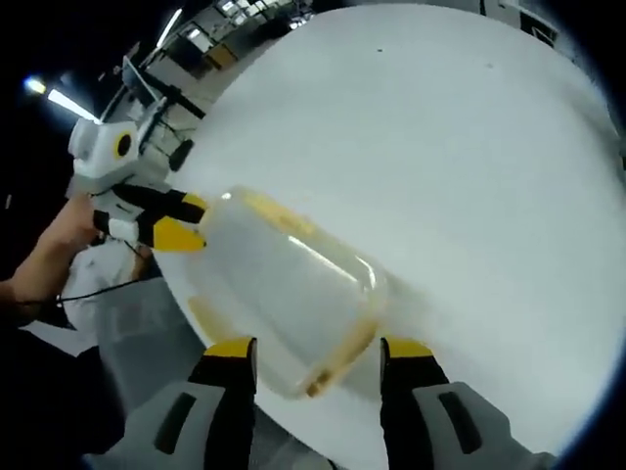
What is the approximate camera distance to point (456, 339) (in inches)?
5.19

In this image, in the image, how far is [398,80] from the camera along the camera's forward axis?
22.1cm

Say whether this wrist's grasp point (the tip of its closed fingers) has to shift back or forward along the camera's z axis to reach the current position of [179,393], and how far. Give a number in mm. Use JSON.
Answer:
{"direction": "back", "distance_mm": 84}

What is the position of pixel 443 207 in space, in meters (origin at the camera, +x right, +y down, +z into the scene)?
(0.118, -0.032, 0.165)

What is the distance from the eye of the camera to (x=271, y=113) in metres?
0.319

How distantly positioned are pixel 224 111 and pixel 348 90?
35.8cm

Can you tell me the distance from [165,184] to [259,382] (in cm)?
26.2

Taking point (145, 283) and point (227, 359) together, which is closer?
point (227, 359)

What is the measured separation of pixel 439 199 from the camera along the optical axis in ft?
0.550

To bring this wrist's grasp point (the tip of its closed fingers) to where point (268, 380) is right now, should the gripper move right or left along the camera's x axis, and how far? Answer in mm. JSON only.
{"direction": "left", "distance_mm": 65}

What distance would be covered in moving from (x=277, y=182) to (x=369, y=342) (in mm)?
214

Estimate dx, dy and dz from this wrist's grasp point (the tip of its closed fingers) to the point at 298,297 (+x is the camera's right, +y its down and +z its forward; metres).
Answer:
(-0.028, -0.002, 0.064)

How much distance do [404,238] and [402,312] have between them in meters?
0.066

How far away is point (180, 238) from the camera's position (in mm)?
151

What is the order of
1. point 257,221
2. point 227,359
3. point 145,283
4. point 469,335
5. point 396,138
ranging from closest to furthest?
point 227,359
point 469,335
point 396,138
point 257,221
point 145,283

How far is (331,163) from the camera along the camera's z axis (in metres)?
0.230

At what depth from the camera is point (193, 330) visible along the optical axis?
0.283 metres

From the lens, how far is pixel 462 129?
0.168 metres

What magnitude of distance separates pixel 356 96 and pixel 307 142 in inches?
4.15

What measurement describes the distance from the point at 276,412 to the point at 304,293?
0.156 meters

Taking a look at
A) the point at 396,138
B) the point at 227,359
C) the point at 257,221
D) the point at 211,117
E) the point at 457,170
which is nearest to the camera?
the point at 227,359

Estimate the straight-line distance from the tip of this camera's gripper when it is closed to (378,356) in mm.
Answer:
70

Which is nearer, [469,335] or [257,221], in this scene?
[469,335]

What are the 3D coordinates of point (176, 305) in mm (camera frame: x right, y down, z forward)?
(-261, 121, 310)

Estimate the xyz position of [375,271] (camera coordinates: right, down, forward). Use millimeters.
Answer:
(52, 27, 179)

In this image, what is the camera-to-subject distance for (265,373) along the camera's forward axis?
0.192 metres

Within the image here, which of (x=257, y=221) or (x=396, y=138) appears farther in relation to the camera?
(x=257, y=221)
